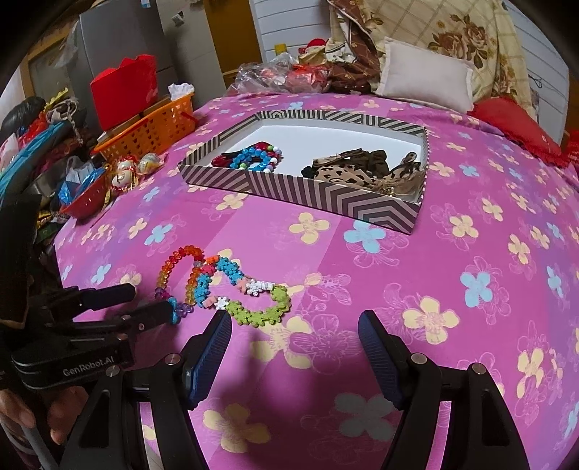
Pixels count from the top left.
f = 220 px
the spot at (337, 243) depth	19.5 cm.
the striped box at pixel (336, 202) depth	20.3 cm.
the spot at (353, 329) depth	14.5 cm.
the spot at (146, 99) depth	38.5 cm.
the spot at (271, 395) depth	12.4 cm.
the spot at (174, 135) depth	49.4 cm.
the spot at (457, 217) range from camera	19.2 cm.
